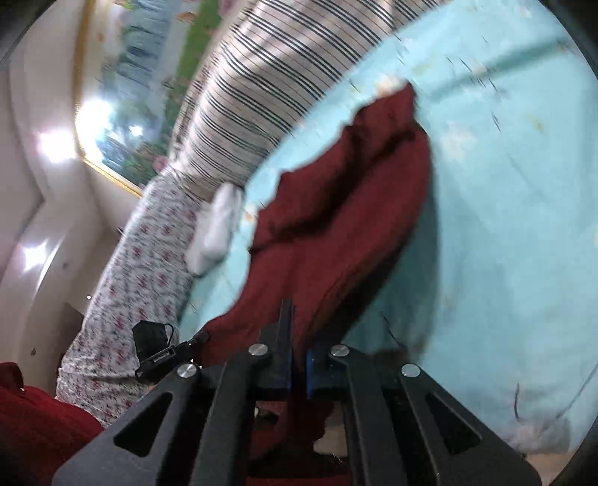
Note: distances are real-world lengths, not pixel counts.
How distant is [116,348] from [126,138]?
1244 mm

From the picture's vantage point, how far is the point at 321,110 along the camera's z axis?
552 millimetres

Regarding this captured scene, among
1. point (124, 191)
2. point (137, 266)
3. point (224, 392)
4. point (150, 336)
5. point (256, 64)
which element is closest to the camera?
point (224, 392)

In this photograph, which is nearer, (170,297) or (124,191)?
(170,297)

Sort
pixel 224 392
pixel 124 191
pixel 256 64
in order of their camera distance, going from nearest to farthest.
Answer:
pixel 224 392, pixel 256 64, pixel 124 191

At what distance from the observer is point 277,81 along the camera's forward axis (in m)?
0.526

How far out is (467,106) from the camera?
155 mm

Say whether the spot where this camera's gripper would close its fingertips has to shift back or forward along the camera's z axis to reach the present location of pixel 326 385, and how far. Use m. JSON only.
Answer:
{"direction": "back", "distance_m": 0.063}

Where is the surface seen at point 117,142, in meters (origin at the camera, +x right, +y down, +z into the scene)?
(-1.220, -0.703, 1.060)

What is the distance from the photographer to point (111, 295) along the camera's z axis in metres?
0.594

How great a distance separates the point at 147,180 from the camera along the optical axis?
1340 millimetres

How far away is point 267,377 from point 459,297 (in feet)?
0.418

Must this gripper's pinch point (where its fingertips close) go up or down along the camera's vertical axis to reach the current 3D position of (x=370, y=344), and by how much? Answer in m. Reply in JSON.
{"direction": "down", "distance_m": 0.050}

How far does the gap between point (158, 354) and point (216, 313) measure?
30.3 cm

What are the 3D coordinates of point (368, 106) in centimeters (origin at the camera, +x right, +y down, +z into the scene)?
(12.5, -25.1, 34.0)

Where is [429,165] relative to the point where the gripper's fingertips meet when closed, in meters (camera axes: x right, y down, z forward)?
(0.116, -0.109, 0.041)

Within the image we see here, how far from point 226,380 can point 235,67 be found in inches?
29.27

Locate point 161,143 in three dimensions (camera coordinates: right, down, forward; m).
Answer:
(-0.786, -0.594, 1.044)

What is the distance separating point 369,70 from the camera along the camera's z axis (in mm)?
410

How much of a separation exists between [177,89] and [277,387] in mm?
1158

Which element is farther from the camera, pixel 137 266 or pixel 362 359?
pixel 137 266

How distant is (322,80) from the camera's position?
508mm

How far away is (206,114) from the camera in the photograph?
2.127 feet

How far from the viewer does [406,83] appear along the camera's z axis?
27.8 centimetres

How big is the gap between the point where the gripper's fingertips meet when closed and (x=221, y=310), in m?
0.511

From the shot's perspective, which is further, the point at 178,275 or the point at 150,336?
the point at 178,275

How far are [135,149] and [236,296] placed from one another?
1.304 meters
